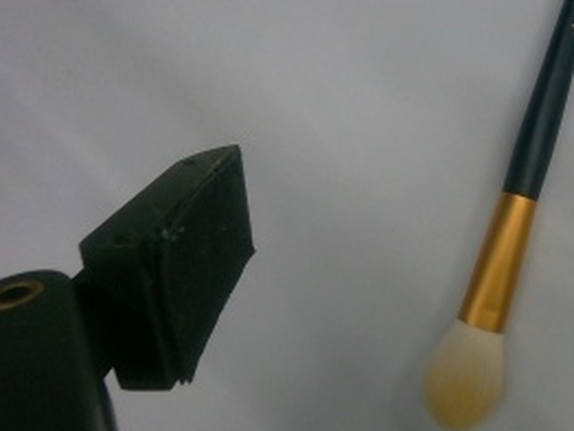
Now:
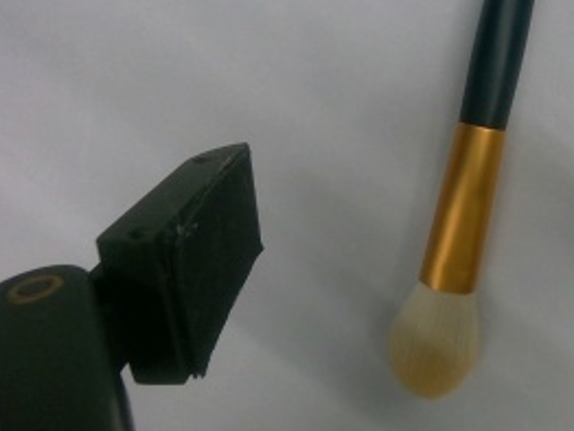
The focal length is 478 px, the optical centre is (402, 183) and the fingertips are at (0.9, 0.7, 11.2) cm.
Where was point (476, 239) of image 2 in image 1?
[509, 285]
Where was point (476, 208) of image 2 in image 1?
[511, 260]
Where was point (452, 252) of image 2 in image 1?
[488, 294]
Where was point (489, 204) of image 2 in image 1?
[522, 258]
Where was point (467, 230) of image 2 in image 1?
[502, 277]
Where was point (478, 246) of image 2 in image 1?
[510, 292]
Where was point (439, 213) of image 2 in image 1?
[479, 263]
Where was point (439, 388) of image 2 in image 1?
[466, 419]
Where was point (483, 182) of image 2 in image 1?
[519, 240]
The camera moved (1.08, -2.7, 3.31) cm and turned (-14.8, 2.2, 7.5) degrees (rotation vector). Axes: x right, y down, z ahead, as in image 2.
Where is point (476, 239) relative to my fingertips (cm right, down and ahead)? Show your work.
Same point in image 1: (509, 285)
Lens distortion: small
With the camera's turn undone = (509, 285) rotated by (14.8, -2.2, -7.5) degrees = (492, 147)
Parallax in y = 147 − 239 = -92 px
Pixels from centre = 147 − 183 = -36 px
Depth = (focal length × move down − pixels from centre × move ahead) / parallax = (478 × (-2.7) − (-36) × 3.31) / (-92) = (-1290.6 − (-119.16)) / (-92) = -1171.44 / (-92) = 12.7 cm
Right of the camera = (x − centre x) × depth / focal length = (476 − 402) × 12.7 / 478 = 2.0 cm
Down from the camera = (y − centre y) × depth / focal length = (239 − 183) × 12.7 / 478 = 1.5 cm
From the fingertips = (right, down, depth) − fingertips = (2.0, 1.5, 12.7) − (0.9, 0.7, 11.2) = (1.1, 0.8, 1.5) cm
Would the fingertips close on that exact spot? maybe
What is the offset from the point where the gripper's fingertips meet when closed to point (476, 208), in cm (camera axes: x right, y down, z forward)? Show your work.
Same point in image 1: (511, 260)
Lens distortion: small
With the camera's turn undone = (511, 260) rotated by (14.8, -2.2, -7.5) degrees = (492, 122)
Parallax in y = 122 − 208 = -86 px
Pixels from centre = 122 − 183 = -61 px
Depth = (focal length × move down − pixels from centre × move ahead) / parallax = (478 × (-2.7) − (-61) × 3.31) / (-86) = (-1290.6 − (-201.91)) / (-86) = -1088.69 / (-86) = 12.7 cm
Right of the camera = (x − centre x) × depth / focal length = (476 − 402) × 12.7 / 478 = 2.0 cm
Down from the camera = (y − centre y) × depth / focal length = (208 − 183) × 12.7 / 478 = 0.7 cm
From the fingertips = (right, down, depth) − fingertips = (2.0, 0.7, 12.7) − (0.9, 0.7, 11.2) = (1.1, 0.0, 1.5) cm
Would the fingertips close on that exact spot? maybe
